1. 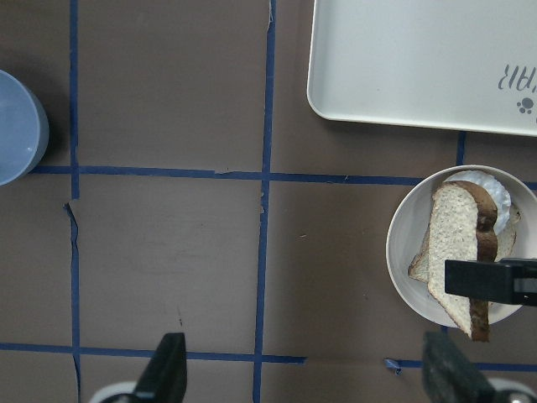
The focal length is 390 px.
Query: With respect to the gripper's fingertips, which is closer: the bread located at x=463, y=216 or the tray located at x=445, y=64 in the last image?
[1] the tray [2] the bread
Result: 2
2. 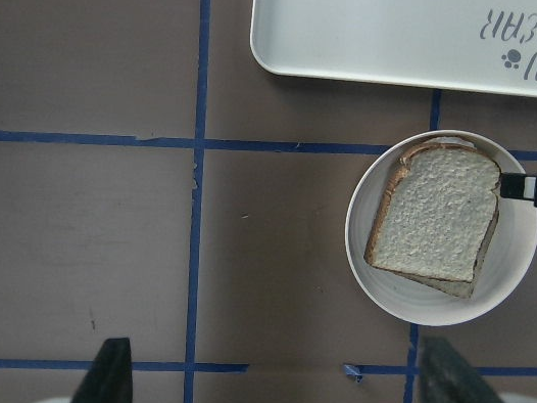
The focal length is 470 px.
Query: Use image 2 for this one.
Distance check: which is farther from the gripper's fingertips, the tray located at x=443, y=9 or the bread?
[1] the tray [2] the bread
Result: 1
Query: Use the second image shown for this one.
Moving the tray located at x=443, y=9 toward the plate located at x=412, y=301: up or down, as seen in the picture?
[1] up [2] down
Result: 2
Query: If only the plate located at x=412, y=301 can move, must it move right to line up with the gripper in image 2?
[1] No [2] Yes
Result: 1
